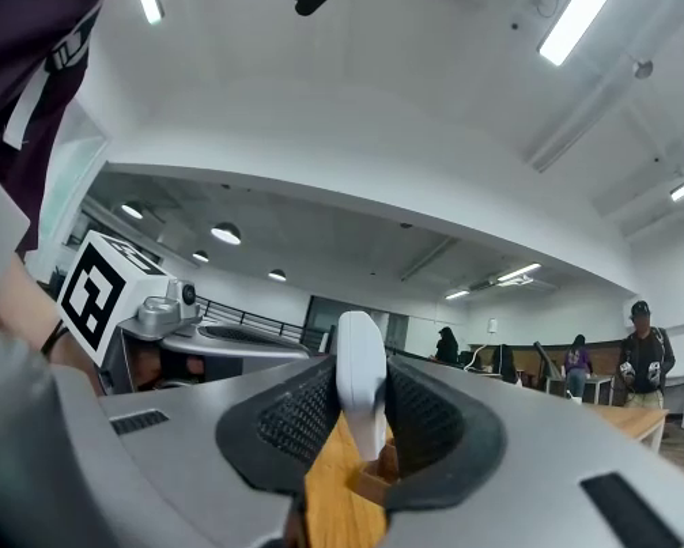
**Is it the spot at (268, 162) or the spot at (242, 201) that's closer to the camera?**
spot at (268, 162)

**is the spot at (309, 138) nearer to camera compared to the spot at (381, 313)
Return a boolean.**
true

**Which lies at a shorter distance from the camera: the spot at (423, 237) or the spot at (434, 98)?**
spot at (434, 98)

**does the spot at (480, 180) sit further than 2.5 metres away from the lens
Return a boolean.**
false

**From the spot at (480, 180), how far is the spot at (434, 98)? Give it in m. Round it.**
1.1

